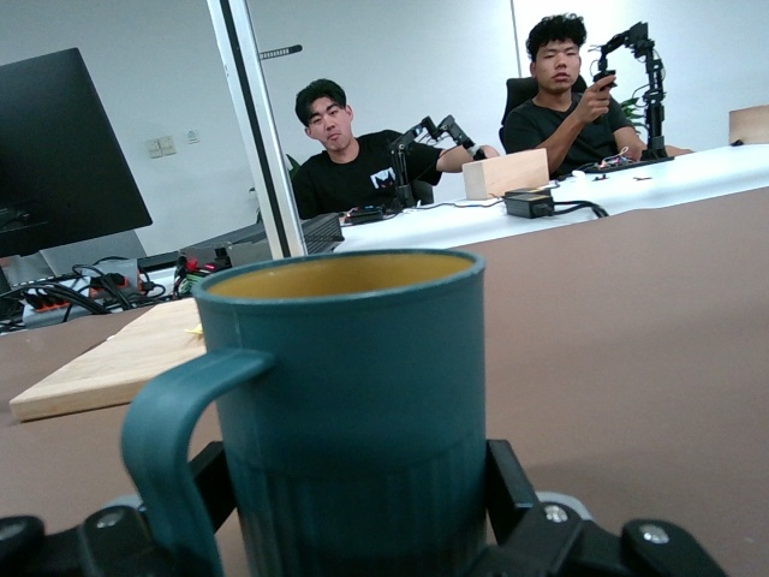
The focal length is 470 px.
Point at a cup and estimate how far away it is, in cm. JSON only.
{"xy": [340, 367], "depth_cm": 9.4}
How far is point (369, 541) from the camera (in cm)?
10.5
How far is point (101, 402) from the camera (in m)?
0.324
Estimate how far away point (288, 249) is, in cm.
59.1
